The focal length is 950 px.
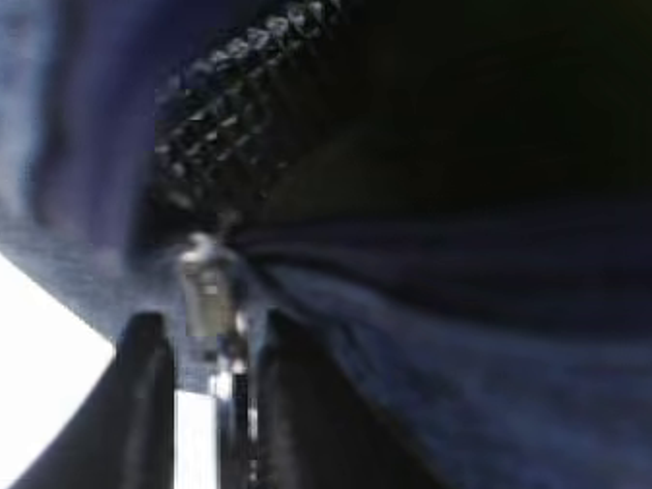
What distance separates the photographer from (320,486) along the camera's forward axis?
0.082 metres

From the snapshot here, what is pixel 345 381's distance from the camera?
100mm

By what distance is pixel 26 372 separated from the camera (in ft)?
0.796

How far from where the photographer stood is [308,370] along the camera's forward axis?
10.1cm
